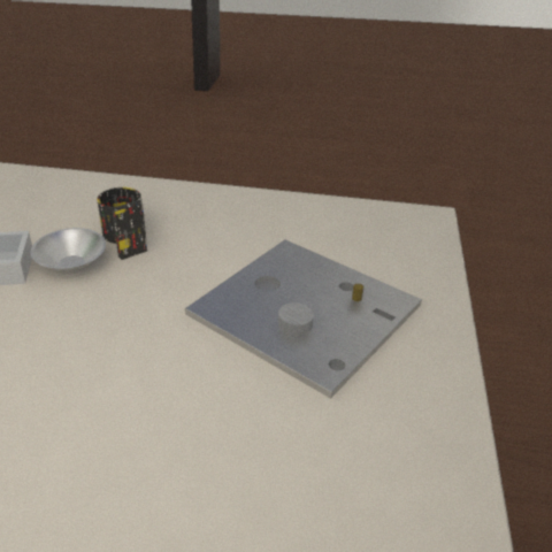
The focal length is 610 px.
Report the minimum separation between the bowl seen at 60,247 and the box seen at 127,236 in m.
0.014 m
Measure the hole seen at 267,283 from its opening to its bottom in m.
0.007 m
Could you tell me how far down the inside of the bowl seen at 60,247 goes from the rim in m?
0.025 m
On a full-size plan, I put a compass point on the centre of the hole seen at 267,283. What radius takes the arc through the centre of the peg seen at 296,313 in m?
0.086 m
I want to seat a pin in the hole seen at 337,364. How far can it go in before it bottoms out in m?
0.007 m
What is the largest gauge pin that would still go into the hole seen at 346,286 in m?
0.020 m
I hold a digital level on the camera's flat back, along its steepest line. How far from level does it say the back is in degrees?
54 deg
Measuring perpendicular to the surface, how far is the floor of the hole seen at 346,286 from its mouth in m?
0.007 m
